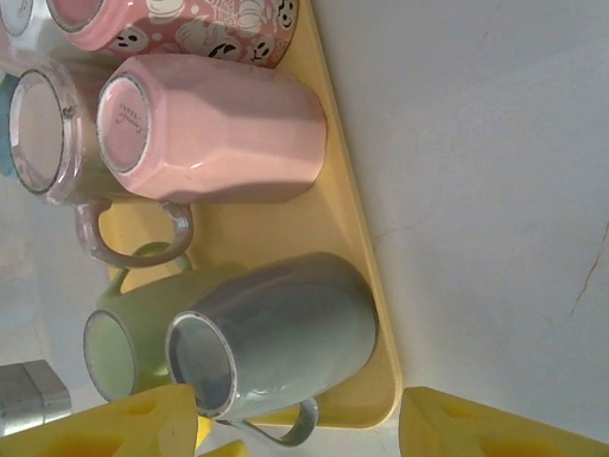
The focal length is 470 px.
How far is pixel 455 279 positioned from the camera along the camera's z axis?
247 mm

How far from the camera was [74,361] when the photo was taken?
20.27 inches

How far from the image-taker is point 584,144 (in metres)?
0.21

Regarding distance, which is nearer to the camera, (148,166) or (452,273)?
(148,166)

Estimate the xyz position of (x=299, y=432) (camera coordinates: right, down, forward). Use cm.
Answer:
(-0.3, 12.8, 28.8)

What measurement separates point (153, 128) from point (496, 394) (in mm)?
213

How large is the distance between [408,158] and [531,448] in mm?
201

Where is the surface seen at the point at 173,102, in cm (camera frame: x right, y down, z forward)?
(-5.8, -5.6, 20.7)

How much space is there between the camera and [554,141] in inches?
8.42

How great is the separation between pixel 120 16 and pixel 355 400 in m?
0.25

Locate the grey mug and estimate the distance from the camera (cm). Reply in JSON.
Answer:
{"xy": [284, 324], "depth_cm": 22.4}

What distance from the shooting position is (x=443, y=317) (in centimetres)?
25.2

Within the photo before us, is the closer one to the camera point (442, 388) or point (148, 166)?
point (148, 166)

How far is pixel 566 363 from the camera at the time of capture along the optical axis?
0.22 metres

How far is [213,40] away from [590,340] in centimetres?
24.0

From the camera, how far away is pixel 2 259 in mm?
610

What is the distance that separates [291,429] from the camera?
323 mm

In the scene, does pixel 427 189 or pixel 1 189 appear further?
pixel 1 189
